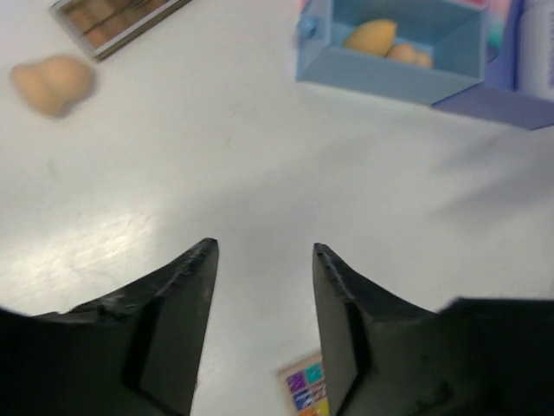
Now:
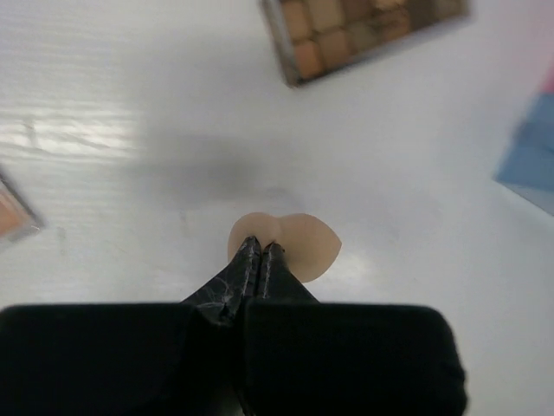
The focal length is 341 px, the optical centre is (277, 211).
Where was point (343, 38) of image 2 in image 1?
[119, 20]
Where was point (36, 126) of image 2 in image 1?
out of view
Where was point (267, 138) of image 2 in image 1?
[94, 96]
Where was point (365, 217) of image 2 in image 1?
[196, 131]
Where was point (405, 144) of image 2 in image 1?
[203, 73]
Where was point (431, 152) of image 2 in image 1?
[228, 73]
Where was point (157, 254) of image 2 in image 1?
[41, 194]
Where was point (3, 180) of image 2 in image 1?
out of view
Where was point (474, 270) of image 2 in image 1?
[319, 151]
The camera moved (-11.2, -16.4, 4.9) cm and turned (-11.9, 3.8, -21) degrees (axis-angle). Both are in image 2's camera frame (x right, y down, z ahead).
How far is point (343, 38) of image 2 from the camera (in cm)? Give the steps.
Match in image 1: (119, 20)
Lens distortion: small
Without the rotation = (119, 20) rotated by (11.9, -3.8, 21) degrees = (171, -156)
Parallax in y = -156 - 38 = -194 px
Pixels from centre = -156 - 211 = -367 px
Depth = (focal length * move down - pixels from centre * move ahead) / parallax = (341 * (-16.4) - (-367) * 4.9) / (-194) = (-5592.4 - (-1798.3)) / (-194) = -3794.1 / (-194) = 19.6 cm
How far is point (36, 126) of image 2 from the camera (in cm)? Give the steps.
Match in image 1: out of view, so can't triangulate
Depth by eye ≈ 16.3 cm
